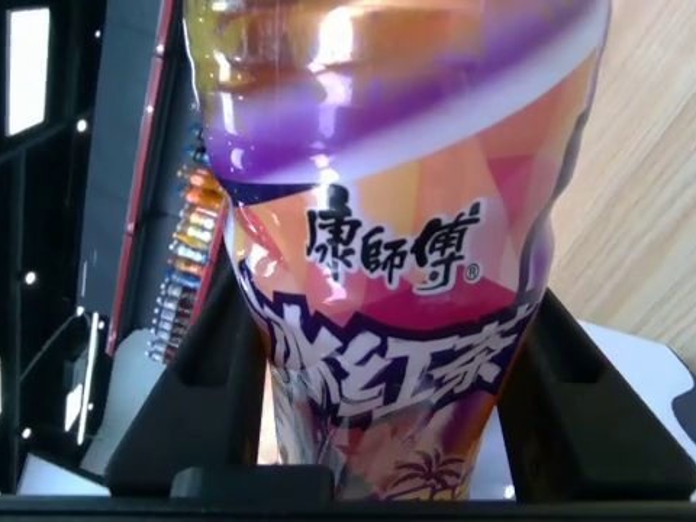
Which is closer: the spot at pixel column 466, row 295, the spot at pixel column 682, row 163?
The spot at pixel column 466, row 295.
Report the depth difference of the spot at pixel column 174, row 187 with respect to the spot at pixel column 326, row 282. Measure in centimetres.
183.2 cm.
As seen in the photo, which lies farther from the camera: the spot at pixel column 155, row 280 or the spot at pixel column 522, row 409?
The spot at pixel column 155, row 280.
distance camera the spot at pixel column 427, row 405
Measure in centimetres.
8.3 cm.
